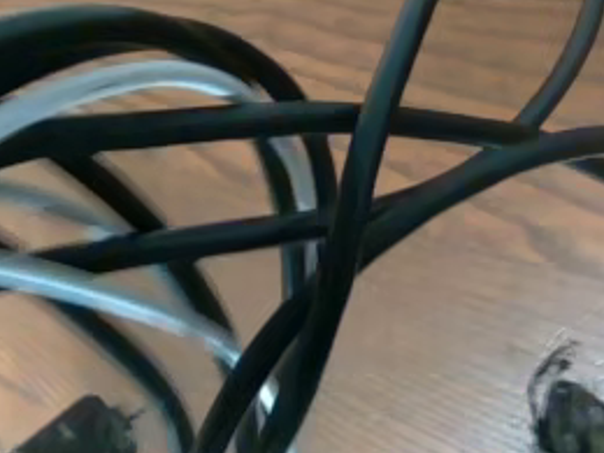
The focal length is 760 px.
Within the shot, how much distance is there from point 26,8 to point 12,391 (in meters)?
0.27

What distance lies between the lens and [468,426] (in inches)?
10.95

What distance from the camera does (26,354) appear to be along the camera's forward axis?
0.53 metres

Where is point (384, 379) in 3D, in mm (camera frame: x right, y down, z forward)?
(33, 61, 306)

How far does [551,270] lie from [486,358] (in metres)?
0.04

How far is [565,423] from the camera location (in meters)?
0.09

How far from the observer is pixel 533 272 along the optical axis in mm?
258

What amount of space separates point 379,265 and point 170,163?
5.98 inches

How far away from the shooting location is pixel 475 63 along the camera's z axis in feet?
0.89

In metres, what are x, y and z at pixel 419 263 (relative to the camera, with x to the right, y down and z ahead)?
(0.045, 0.014, 0.292)

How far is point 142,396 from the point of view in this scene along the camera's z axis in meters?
0.43

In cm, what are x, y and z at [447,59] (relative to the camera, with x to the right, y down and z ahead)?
(5.5, -6.3, 28.0)

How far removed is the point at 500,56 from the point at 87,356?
0.32 m

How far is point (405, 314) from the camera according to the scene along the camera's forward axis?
0.976 feet

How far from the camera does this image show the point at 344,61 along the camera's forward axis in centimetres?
31.6

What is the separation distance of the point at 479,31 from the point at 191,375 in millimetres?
229

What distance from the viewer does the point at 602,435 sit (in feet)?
0.27

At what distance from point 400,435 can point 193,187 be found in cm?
16.7
